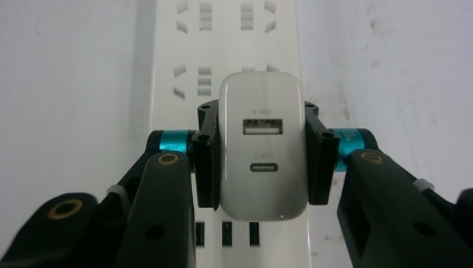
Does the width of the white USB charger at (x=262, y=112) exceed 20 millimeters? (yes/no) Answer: yes
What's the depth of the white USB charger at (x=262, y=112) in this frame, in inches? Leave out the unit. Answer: 4
